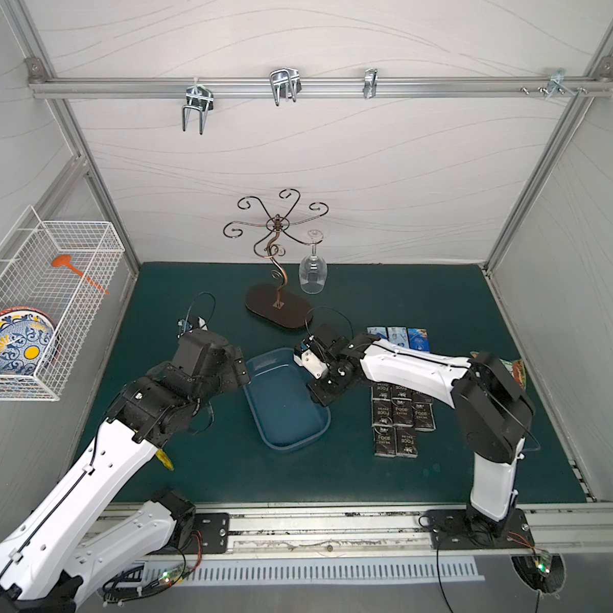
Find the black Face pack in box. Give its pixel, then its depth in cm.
(384, 441), 85.3 cm
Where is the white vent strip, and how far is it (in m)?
(203, 572), 0.715 m
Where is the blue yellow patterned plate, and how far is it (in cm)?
(17, 340), 63.6 cm
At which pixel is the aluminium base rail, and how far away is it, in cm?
(343, 526), 76.8 cm
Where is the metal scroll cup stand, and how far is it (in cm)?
(267, 303), 110.6 cm
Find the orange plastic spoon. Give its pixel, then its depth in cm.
(64, 260), 79.6 cm
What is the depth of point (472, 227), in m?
1.169
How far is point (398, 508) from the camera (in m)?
0.792
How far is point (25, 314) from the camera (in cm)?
61.7
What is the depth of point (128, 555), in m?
0.548
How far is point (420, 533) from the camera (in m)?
0.770
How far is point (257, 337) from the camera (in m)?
1.086
